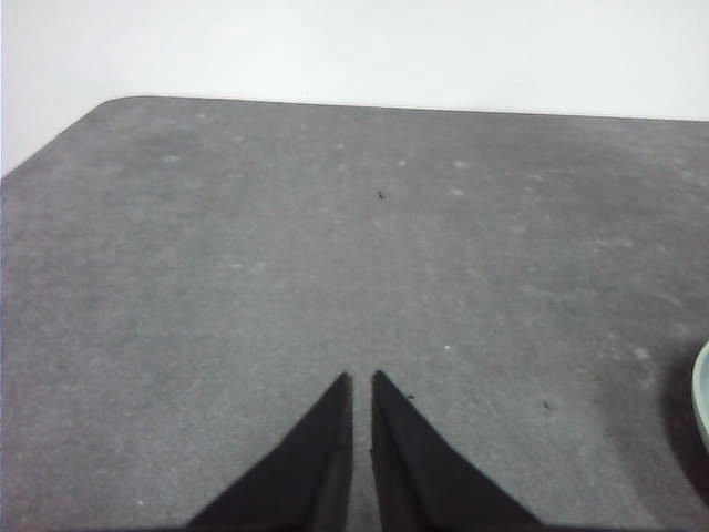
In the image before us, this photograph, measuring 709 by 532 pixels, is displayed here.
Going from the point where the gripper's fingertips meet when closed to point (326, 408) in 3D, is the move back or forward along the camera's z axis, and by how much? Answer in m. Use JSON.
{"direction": "back", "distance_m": 0.021}

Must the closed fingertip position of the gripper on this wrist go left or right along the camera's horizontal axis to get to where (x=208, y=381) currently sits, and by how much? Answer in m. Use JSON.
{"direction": "left", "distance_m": 0.083}

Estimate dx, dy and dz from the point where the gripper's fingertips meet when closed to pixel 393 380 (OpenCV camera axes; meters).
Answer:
(0.016, 0.034, 0.156)

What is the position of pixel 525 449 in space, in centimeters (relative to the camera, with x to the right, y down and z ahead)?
(8.0, 8.9, 24.7)

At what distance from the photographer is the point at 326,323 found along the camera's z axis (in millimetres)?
316

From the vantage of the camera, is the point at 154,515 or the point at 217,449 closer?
the point at 154,515

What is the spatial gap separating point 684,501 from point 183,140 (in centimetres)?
53.3

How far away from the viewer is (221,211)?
0.428 m

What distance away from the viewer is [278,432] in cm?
24.6

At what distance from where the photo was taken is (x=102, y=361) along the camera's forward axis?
0.277 metres

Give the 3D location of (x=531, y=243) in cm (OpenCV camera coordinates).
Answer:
(13.9, -1.9, 41.5)

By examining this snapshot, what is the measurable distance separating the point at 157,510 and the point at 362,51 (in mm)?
591

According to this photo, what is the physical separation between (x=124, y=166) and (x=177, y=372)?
0.295 metres

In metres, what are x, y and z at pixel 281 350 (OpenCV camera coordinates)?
(-0.047, 0.049, 0.293)

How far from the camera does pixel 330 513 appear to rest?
9.1 cm

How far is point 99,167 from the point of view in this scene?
483 millimetres

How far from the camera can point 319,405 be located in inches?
4.09

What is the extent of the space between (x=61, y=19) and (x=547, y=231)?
2.017ft

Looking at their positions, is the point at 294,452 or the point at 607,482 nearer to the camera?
the point at 294,452

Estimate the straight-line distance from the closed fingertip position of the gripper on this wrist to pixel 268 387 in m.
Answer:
0.159

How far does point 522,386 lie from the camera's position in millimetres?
282

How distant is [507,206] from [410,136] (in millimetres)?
190

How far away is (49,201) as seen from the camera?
42.2 centimetres

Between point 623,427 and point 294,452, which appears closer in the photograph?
point 294,452

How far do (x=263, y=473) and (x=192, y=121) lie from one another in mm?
598

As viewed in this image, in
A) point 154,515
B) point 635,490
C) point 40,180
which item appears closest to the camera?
point 154,515

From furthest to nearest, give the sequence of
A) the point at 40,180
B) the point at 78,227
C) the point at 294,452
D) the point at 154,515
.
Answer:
the point at 40,180 > the point at 78,227 > the point at 154,515 > the point at 294,452
